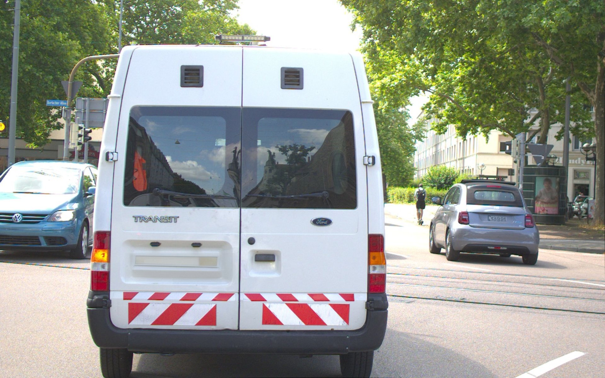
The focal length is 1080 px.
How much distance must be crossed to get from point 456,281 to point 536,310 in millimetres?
3068

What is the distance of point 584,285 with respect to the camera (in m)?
15.6

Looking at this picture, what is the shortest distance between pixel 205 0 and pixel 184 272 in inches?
2802

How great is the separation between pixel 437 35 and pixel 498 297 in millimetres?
21518

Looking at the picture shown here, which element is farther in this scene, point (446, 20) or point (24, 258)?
point (446, 20)

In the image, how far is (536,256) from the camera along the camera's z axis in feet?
64.5

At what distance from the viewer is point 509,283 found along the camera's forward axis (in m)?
15.7

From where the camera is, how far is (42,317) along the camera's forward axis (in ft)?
35.2

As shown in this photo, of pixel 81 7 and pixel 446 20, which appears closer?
pixel 446 20

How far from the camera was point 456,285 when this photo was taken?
14.8 metres

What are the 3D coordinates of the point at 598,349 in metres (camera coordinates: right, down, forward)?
(2.68, 1.46, 9.70)

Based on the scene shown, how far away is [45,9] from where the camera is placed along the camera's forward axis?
59347 mm

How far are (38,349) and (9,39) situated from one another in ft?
140

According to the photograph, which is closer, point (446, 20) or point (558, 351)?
point (558, 351)

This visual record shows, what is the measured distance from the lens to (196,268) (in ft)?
22.2

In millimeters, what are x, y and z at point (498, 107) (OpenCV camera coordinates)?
(10848, -4216, 59055)

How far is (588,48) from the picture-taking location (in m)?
40.8

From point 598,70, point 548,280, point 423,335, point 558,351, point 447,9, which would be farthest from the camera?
point 598,70

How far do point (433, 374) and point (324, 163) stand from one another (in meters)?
2.09

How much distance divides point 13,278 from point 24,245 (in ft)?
8.61

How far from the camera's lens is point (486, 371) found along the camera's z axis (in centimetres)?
833

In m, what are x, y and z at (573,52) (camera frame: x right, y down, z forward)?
(10.86, -5.23, 42.93)

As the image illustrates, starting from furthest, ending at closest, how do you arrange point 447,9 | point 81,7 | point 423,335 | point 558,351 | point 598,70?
point 81,7
point 598,70
point 447,9
point 423,335
point 558,351
